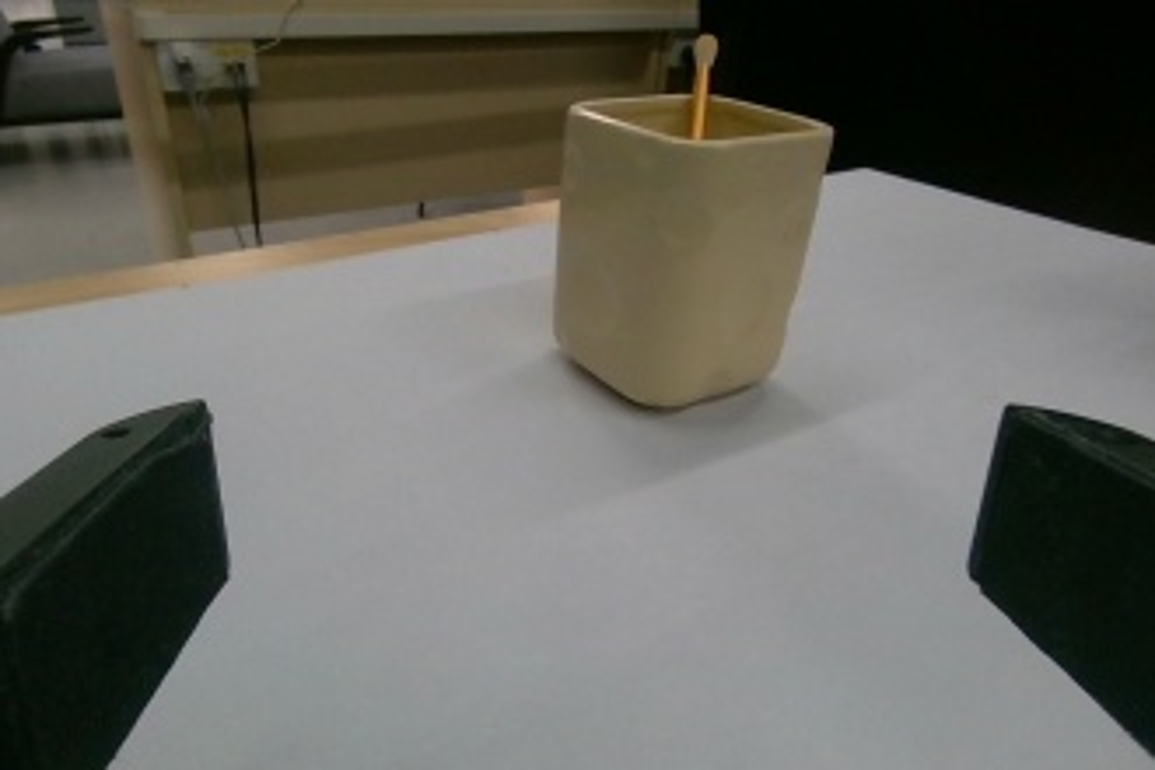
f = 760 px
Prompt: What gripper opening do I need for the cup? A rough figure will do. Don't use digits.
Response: four inches

